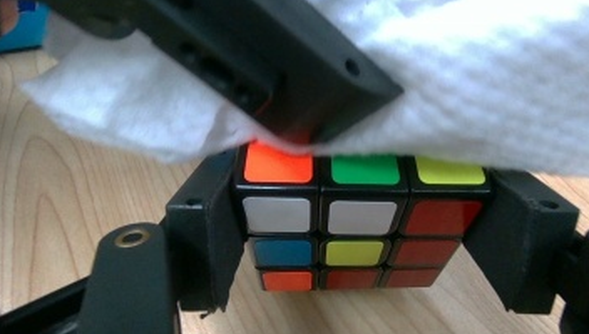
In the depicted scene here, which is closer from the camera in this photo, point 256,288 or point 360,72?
point 360,72

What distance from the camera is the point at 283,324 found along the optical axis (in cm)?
13.1

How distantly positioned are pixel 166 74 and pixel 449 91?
0.152 feet

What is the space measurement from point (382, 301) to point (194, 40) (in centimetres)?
11.9

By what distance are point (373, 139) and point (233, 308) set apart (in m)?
0.10

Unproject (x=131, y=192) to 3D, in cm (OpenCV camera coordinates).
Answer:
(-7.2, 1.1, 16.6)

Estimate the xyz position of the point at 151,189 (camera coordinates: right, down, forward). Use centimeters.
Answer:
(-6.4, 1.0, 16.7)

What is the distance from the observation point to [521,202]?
6.6 centimetres

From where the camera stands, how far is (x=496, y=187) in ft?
0.24

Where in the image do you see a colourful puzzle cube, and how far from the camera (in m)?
(355, 221), 0.081 m

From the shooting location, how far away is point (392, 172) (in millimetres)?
75

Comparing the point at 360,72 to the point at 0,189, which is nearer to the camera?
the point at 360,72

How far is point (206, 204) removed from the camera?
6.6 centimetres

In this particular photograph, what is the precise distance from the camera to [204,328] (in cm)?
13.1

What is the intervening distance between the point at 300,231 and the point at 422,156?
0.106ft

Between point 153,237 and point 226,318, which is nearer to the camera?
point 153,237

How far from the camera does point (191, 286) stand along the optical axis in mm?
72

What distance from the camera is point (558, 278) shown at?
0.213 feet
